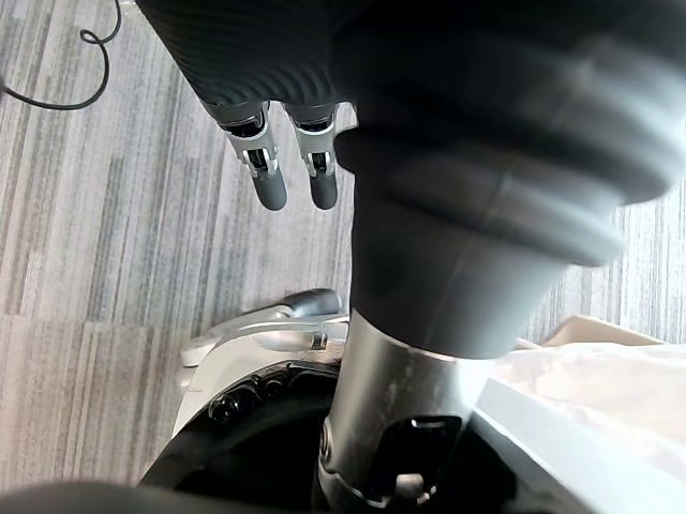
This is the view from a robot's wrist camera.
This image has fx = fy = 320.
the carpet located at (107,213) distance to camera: 511 mm.
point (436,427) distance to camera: 63 mm.
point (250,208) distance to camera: 553 mm.
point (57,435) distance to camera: 476 mm.
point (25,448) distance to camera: 466 mm.
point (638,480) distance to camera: 75 mm.
